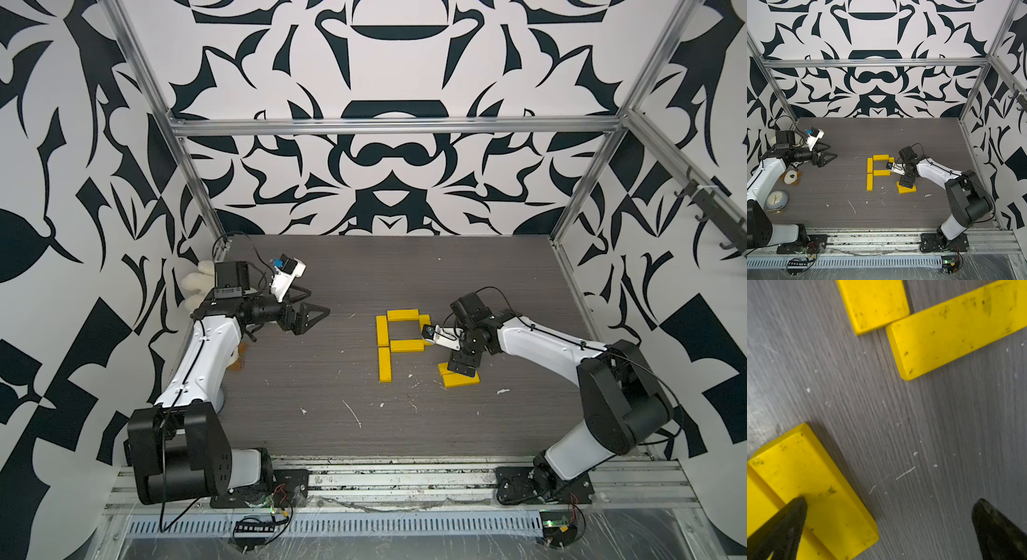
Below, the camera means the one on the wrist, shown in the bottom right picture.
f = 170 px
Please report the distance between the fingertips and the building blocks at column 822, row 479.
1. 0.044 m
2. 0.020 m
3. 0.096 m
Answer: 1
